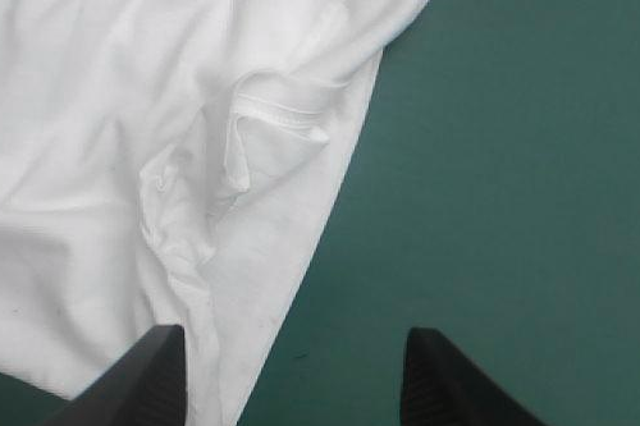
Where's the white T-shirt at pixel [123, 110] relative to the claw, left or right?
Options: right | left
left
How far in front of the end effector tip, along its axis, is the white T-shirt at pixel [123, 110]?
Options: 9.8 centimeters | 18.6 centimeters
18.6 centimeters
